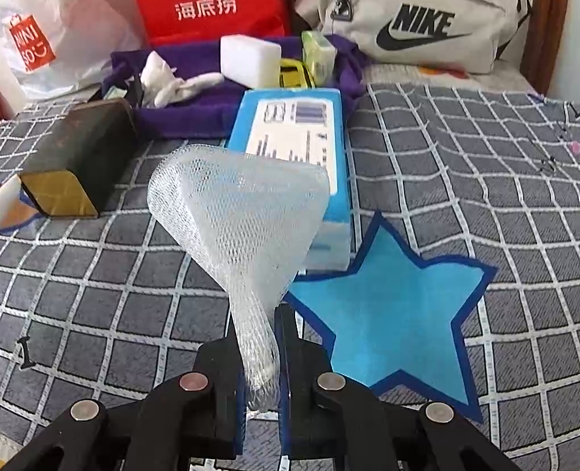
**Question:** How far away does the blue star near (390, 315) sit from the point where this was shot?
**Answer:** Seen from the camera, the blue star near (390, 315) lies at a depth of 216 mm.

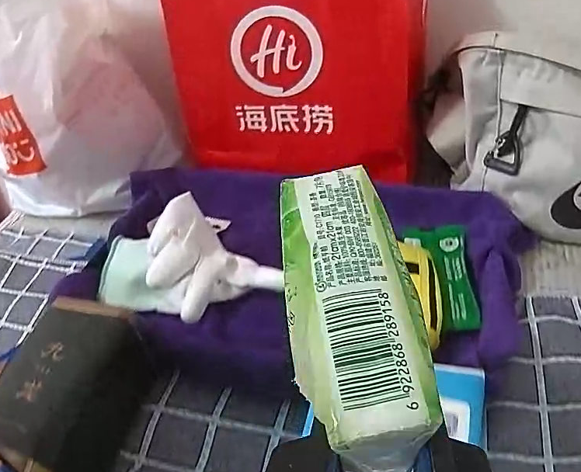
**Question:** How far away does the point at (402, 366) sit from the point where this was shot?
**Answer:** Seen from the camera, the point at (402, 366) lies at a depth of 91 mm.

